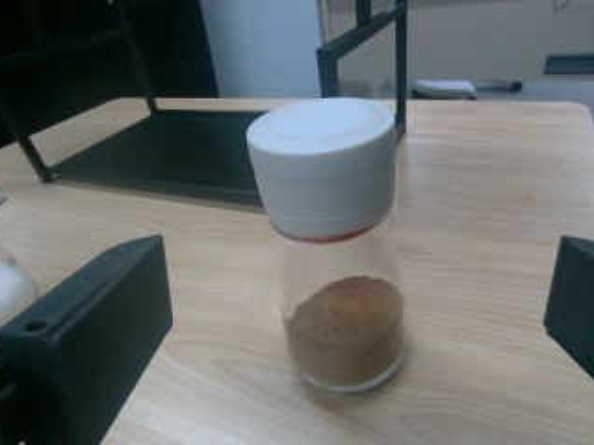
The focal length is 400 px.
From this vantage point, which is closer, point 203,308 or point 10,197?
point 203,308

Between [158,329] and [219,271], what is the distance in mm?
226

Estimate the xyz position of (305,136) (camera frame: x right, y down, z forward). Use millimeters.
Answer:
(3, -29, 135)

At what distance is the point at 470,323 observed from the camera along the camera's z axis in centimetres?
22.9

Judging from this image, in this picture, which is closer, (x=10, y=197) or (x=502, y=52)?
(x=10, y=197)

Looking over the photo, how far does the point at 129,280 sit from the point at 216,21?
2.147 meters

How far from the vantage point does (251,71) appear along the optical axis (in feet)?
6.647

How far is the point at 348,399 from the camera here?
202mm

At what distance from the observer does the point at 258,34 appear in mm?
1900

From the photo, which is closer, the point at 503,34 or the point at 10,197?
the point at 10,197

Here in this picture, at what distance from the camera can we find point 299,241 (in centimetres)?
15.5

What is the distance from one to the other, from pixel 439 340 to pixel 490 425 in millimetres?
52

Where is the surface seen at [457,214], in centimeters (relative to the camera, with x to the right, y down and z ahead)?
(13.2, -0.7, 32.4)

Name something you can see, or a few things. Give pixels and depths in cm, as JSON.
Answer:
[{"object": "white-lidded jar", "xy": [333, 241], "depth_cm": 15.0}]

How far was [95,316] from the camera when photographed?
6.6cm

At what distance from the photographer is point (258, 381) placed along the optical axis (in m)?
0.221

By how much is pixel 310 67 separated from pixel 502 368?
6.104 feet

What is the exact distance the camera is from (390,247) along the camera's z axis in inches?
6.60
